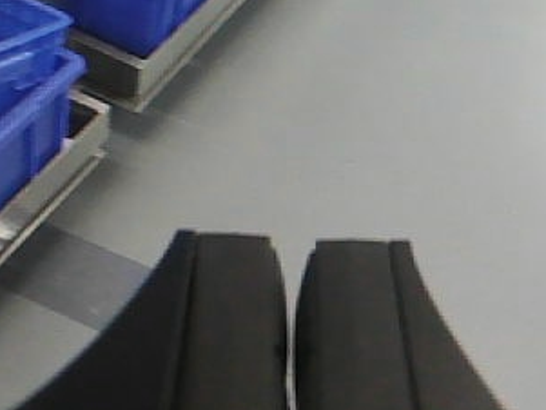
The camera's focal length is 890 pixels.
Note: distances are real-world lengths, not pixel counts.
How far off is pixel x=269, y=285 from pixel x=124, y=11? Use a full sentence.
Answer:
The Euclidean distance from pixel x=124, y=11 to pixel x=269, y=285 measures 1.23 m.
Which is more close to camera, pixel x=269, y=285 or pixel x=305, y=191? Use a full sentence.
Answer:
Between pixel x=269, y=285 and pixel x=305, y=191, the one that comes first in depth is pixel x=269, y=285.
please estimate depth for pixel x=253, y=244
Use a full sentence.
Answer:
Pixel x=253, y=244 sits 0.12 m from the camera.
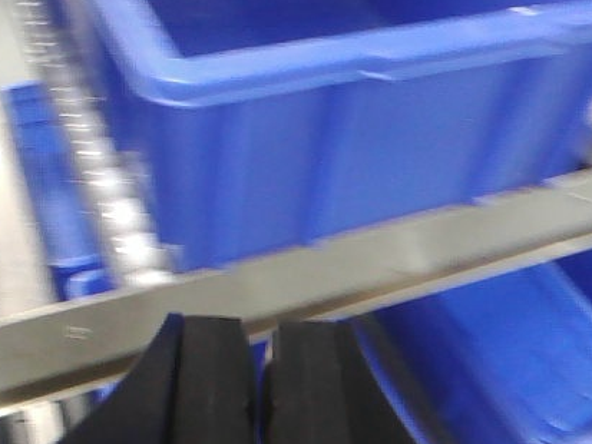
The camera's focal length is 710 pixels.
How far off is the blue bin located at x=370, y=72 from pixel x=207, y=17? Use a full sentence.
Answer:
The Euclidean distance from pixel x=207, y=17 to the blue bin located at x=370, y=72 measures 0.35 m.
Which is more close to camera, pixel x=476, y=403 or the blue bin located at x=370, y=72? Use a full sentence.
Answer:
Between pixel x=476, y=403 and the blue bin located at x=370, y=72, the one that comes first in depth is the blue bin located at x=370, y=72.
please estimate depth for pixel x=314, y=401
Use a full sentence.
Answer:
Pixel x=314, y=401 sits 0.10 m from the camera.
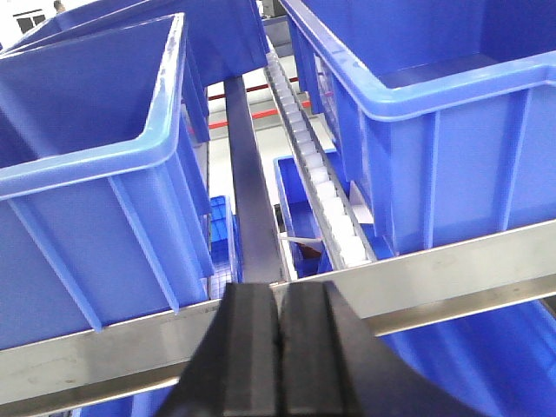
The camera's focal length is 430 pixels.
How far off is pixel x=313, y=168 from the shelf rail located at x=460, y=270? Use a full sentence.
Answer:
The Euclidean distance from the shelf rail located at x=460, y=270 to pixel x=313, y=168 measures 0.23 m.
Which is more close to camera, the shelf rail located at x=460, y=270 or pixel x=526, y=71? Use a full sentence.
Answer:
Between the shelf rail located at x=460, y=270 and pixel x=526, y=71, the one that comes first in depth is pixel x=526, y=71.
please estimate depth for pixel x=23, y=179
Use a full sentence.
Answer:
Pixel x=23, y=179 sits 0.27 m from the camera.
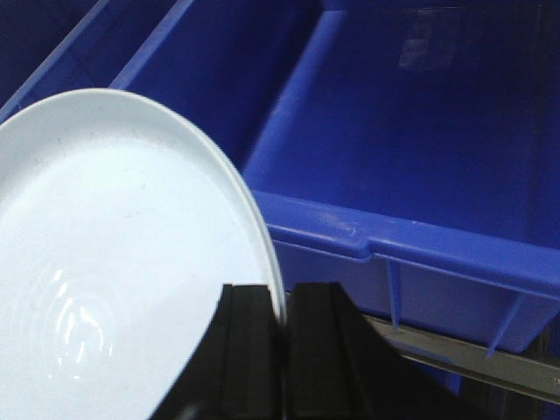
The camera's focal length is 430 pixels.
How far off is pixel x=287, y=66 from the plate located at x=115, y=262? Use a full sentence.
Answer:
The Euclidean distance from the plate located at x=115, y=262 to pixel x=287, y=66 measures 0.48 m.
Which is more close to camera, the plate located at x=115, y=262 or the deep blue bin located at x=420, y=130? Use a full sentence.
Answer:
Between the plate located at x=115, y=262 and the deep blue bin located at x=420, y=130, the one that comes first in depth is the plate.
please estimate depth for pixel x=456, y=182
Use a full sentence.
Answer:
Pixel x=456, y=182 sits 0.44 m from the camera.
